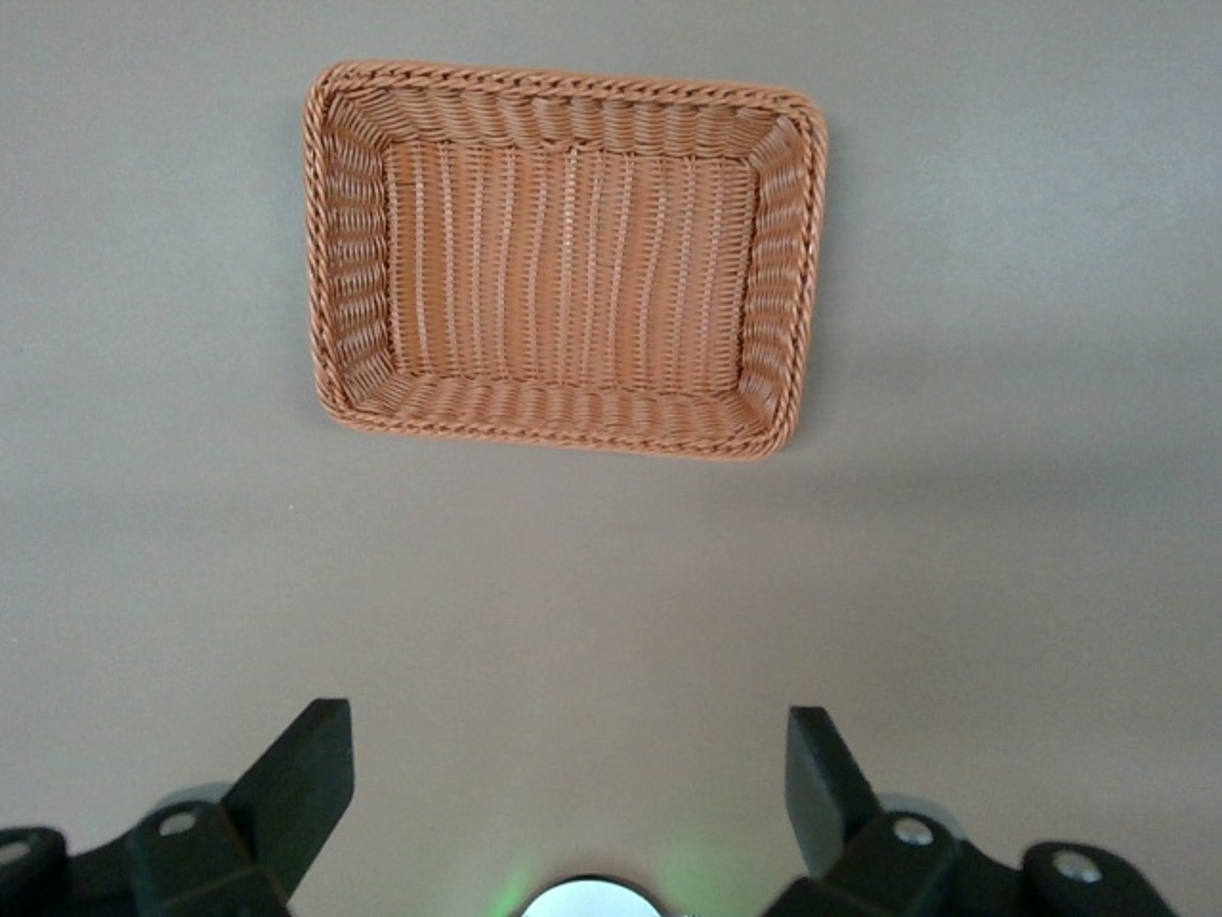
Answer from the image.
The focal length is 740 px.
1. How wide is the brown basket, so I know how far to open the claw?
242 millimeters.
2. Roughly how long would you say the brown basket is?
345 millimeters.
